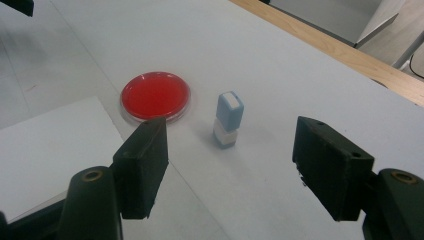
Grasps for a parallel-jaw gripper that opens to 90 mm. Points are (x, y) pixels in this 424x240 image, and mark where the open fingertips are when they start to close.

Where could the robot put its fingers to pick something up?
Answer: [[209, 128], [244, 116]]

